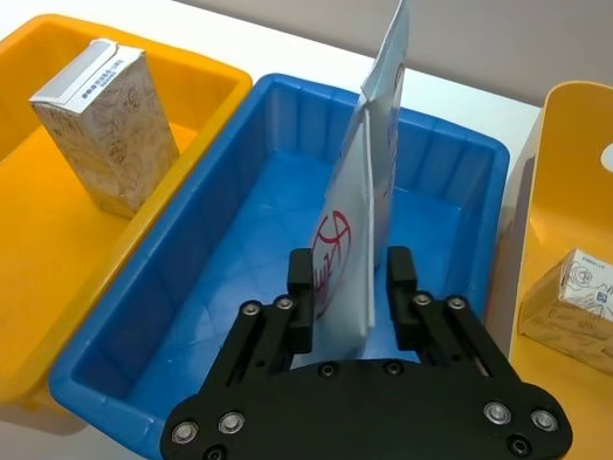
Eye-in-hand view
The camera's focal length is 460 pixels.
depth reading for the tube @ (349, 275): 14.5 centimetres
depth reading for pixel (166, 14): 47.8 centimetres
depth reading for pixel (481, 157): 30.1 centimetres
depth reading for the blue tray @ (228, 287): 30.7 centimetres
depth reading for pixel (53, 214): 33.1 centimetres
depth reading for pixel (107, 286): 22.6 centimetres
